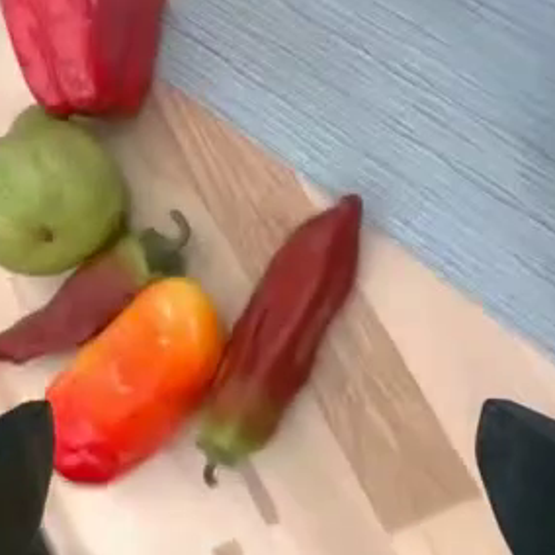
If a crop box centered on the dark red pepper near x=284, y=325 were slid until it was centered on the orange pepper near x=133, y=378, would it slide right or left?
left

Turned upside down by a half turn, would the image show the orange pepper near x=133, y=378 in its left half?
no

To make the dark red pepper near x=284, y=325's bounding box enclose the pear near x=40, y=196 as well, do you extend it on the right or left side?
left

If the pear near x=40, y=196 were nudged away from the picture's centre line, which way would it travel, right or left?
left

